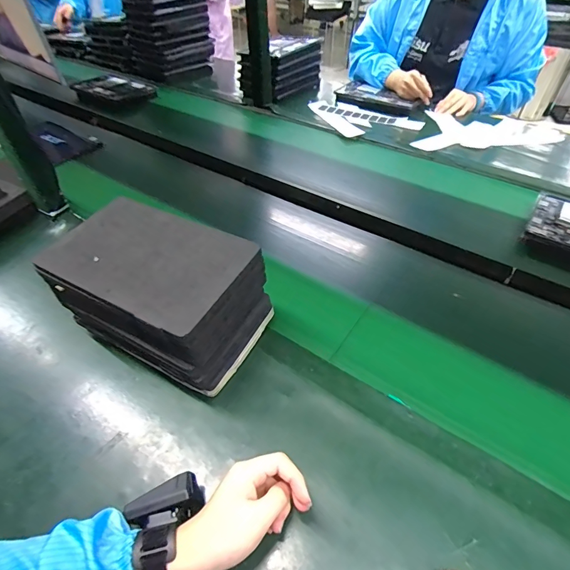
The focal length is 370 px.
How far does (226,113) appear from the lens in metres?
1.61

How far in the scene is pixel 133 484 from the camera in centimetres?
41.8

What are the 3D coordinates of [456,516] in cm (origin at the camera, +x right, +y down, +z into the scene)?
(17.5, 23.6, 37.8)

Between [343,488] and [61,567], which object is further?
[343,488]

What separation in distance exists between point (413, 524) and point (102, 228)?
0.50 meters

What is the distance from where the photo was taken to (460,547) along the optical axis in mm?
363

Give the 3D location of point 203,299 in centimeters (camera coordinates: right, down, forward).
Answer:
(-8.9, 1.5, 40.6)

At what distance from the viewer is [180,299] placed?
41.5 centimetres

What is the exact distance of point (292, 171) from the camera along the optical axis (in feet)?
2.85

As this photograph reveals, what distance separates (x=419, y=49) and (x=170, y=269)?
1.15 m

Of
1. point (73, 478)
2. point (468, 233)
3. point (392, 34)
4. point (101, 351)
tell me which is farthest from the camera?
point (392, 34)

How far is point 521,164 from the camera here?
3.017 feet

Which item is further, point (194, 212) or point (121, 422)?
point (194, 212)

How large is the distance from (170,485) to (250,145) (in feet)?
3.33

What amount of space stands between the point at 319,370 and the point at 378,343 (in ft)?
0.39

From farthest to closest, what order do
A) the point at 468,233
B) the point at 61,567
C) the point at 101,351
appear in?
the point at 468,233 > the point at 101,351 > the point at 61,567

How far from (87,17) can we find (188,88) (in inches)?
33.75

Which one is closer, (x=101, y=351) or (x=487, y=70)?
(x=101, y=351)

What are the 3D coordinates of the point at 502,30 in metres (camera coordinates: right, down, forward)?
(0.621, -0.727, 1.058)

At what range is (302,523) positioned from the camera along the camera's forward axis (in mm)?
383

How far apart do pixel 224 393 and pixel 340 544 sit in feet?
0.70

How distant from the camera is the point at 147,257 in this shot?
1.503 feet

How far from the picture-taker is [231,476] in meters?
0.34
